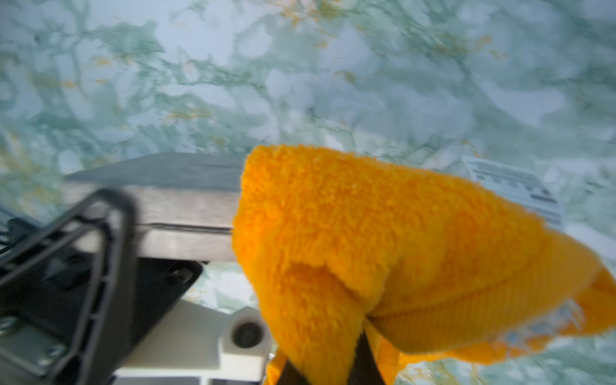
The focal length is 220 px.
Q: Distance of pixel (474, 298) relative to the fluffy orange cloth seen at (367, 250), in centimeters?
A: 3.7
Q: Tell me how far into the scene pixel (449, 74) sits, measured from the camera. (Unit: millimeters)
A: 200
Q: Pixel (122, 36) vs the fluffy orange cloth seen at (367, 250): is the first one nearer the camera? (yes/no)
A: No.
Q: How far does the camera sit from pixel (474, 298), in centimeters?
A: 6.3
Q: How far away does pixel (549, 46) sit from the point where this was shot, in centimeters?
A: 18.2
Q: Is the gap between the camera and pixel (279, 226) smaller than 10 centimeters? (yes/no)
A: Yes.
